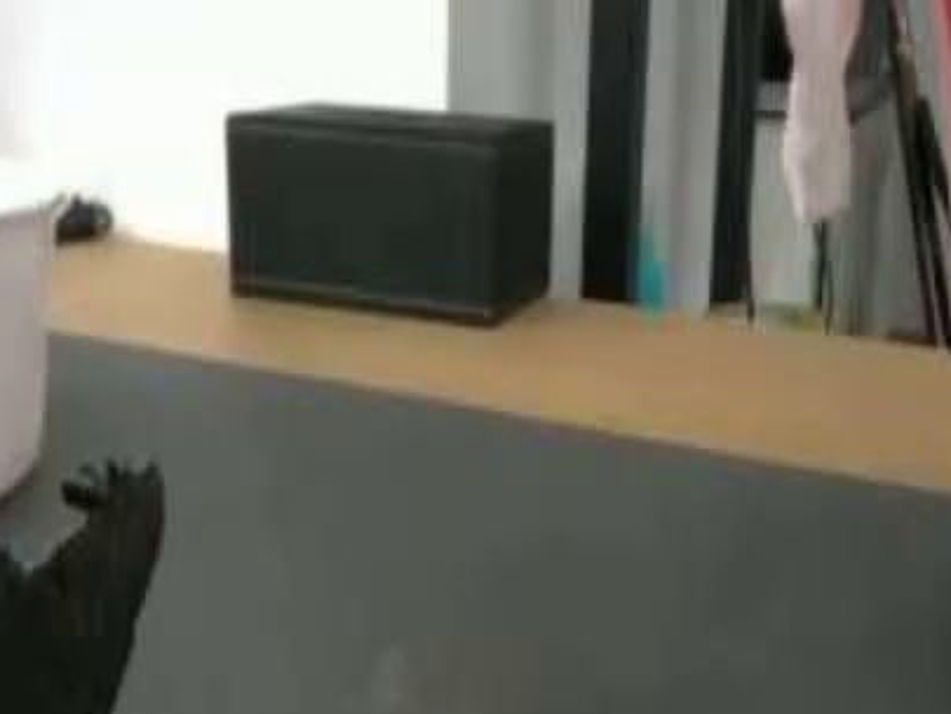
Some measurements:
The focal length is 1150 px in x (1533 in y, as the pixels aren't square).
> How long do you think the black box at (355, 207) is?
Around 22.6 cm.
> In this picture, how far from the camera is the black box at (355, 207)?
Around 77.0 cm.
